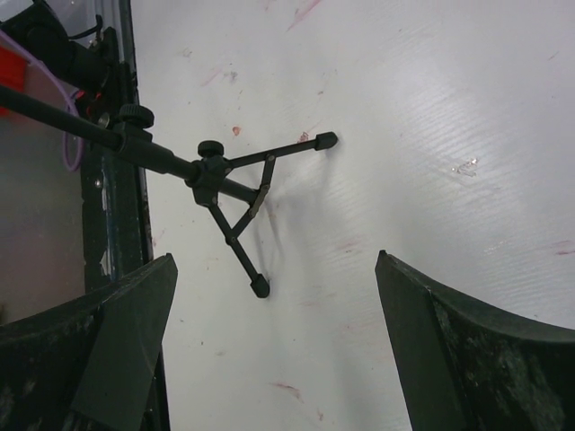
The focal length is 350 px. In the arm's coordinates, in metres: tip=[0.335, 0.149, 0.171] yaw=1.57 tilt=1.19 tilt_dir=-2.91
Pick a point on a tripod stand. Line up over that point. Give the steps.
Tripod stand: pixel (122, 135)
Spot straight below the gripper: (383, 284)
Error right in the picture ≈ -0.108 m
Error up in the picture ≈ 0.087 m
Picture right, in the arm's axes = (cos(yaw), sin(yaw)) = (cos(1.57), sin(1.57)) = (0.001, 1.000)
Picture up, in the arm's axes = (-sin(yaw), cos(yaw)) = (-1.000, 0.001)
Move = error right × picture right + error up × picture up = -0.108 × (0.001, 1.000) + 0.087 × (-1.000, 0.001) = (-0.087, -0.108) m
New position = tip + move = (0.335, 0.149) + (-0.087, -0.108) = (0.248, 0.041) m
Distance to move = √((-0.087)² + (-0.108)²) = 0.139 m
Lined up before moving (within 0.02 m)? 0.139 ≥ 0.02, so no
